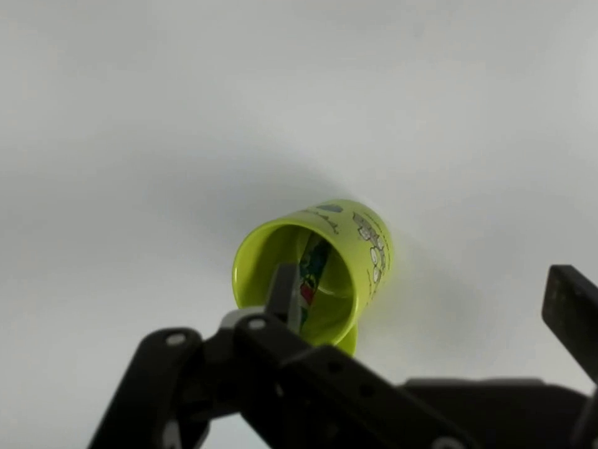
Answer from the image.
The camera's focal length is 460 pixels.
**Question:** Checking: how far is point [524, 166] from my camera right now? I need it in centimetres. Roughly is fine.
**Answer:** Approx. 30 centimetres.

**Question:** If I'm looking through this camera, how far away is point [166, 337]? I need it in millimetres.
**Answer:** Approx. 109 millimetres.

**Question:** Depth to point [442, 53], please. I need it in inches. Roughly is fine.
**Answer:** Approx. 12 inches.

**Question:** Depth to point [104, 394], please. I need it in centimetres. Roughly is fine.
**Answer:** Approx. 52 centimetres.

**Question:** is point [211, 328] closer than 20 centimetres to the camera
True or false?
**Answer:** False.

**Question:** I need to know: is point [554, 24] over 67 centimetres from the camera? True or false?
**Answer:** False.

